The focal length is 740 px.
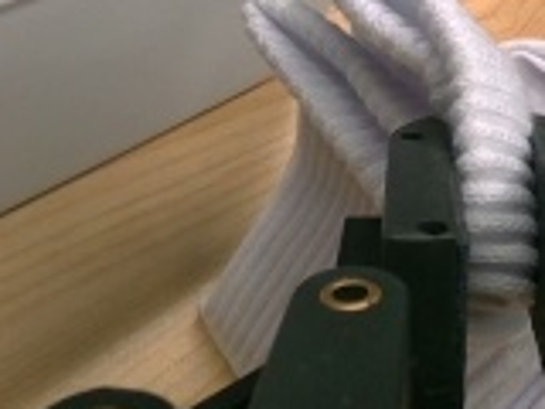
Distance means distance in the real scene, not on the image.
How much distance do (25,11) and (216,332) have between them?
0.368ft

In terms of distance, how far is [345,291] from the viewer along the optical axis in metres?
0.078

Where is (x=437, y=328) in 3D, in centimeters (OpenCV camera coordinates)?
(1.9, 1.4, 8.5)

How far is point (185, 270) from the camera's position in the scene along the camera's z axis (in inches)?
10.33

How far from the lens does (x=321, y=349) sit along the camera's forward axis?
0.229ft

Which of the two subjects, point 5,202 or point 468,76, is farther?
point 5,202

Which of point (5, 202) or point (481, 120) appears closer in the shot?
point (481, 120)

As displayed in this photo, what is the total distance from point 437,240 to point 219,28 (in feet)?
0.614

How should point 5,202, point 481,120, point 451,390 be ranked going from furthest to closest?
point 5,202
point 481,120
point 451,390

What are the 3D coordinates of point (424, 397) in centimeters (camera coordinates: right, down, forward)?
(1.8, 2.2, 8.7)

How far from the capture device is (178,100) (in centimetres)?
27.3

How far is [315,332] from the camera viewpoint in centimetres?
7.2

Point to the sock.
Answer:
(444, 69)

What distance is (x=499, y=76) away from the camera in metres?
0.130

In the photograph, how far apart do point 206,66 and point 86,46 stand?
52 millimetres

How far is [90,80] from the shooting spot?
9.28 inches

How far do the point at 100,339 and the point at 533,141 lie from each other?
6.46 inches

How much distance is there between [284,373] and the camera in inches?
2.64
